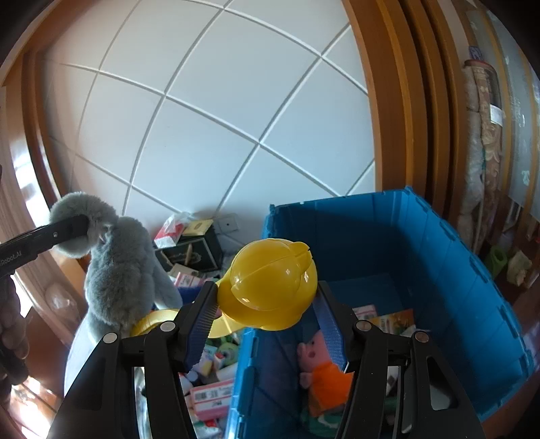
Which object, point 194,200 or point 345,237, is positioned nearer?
point 345,237

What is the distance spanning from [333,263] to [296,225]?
181 millimetres

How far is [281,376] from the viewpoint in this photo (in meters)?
0.281

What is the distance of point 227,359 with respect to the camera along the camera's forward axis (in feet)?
1.527

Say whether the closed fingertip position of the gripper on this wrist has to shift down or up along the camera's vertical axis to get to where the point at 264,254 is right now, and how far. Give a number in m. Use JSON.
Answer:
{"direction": "up", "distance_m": 0.026}

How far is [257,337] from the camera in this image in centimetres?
24.1

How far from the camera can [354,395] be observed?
0.041 meters

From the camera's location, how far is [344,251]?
60.3 centimetres

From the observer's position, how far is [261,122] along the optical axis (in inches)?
26.96

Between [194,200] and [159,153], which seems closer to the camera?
[159,153]

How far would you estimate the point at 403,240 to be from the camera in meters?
0.513

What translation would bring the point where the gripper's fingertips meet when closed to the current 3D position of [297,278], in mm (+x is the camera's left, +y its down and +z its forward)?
(-12, -17, -43)

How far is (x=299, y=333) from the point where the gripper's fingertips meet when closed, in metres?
0.418

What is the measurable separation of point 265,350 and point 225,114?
73.3cm

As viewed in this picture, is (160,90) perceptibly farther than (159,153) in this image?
No

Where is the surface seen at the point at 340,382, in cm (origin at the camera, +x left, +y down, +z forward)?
(-13.8, 28.3, 29.6)

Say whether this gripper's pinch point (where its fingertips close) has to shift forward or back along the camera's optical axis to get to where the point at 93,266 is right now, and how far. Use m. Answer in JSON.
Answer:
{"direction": "forward", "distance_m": 0.019}

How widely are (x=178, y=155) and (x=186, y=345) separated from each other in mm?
815

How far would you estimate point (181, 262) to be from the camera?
0.825m

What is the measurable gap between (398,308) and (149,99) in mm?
1140

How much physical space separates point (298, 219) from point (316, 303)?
478 millimetres

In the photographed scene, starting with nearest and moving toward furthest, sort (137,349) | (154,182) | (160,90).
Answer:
(137,349) → (160,90) → (154,182)

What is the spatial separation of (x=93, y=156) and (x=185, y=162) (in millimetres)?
510

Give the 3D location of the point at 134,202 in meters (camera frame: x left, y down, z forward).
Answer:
(0.615, -0.136, 0.830)

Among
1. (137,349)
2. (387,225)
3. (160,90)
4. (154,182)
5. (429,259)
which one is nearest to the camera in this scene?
(137,349)

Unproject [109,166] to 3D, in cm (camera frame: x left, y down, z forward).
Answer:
(72.5, -29.9, 72.8)

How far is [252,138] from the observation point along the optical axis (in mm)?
717
